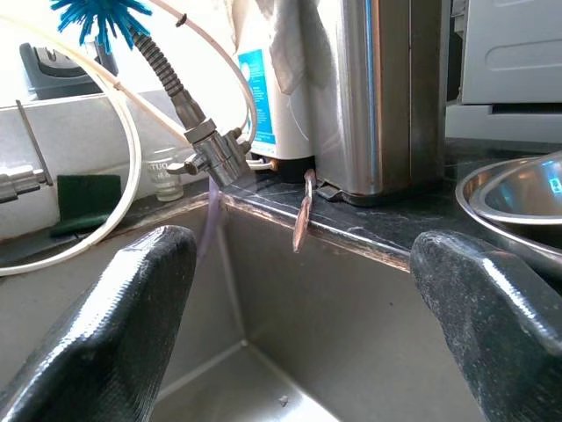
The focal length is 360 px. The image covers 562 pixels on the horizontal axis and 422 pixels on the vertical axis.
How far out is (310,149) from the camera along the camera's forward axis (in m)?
0.398

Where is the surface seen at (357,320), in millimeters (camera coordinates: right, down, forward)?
(62, 93, 297)

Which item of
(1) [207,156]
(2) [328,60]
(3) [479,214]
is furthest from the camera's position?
(2) [328,60]

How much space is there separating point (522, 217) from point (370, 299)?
0.426ft

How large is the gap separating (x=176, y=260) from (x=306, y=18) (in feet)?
1.051

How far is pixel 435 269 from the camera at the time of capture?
0.090 meters

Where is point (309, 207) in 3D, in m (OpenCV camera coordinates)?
(0.024, -0.003, 0.335)

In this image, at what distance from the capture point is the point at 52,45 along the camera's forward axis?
33.9cm

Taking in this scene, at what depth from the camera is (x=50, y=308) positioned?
34.1 cm

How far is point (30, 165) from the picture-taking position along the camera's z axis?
0.329 m

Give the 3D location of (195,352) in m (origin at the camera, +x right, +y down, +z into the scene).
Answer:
(-0.116, 0.186, 0.456)

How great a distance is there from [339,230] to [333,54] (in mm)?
153

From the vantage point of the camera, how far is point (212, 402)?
0.422 metres

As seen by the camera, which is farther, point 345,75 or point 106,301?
point 345,75

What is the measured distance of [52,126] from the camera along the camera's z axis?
13.79 inches

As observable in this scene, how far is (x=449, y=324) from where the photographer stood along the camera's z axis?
83 mm

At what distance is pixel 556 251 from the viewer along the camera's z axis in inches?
6.57

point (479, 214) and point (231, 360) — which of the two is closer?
point (479, 214)

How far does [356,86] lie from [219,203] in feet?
0.697

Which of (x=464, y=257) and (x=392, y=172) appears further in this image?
(x=392, y=172)

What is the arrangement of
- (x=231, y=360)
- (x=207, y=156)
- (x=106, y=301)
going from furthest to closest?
(x=231, y=360) > (x=207, y=156) > (x=106, y=301)

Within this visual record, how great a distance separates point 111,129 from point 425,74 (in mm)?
331

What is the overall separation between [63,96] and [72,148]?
0.078 meters
